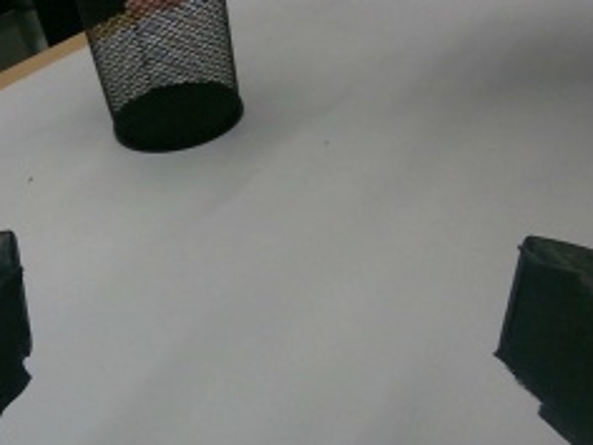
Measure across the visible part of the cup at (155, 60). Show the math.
Physical span ~ 7.7 cm
Opposite edges: (97, 69), (231, 49)
Span in pixels = sqrt((231 - 97)**2 + (69 - 49)**2) = 135 px
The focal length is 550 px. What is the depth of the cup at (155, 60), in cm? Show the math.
Distance from the camera = focal length * physical span / span in pixels = 550 * 7.7 / 135 = 31.4 cm
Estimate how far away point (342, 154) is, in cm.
29.2
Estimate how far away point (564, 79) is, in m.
0.32
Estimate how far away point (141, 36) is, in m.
0.28
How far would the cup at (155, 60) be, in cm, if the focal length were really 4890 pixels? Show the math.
Distance from the camera = focal length * physical span / span in pixels = 4890 * 7.7 / 135 = 278.9 cm
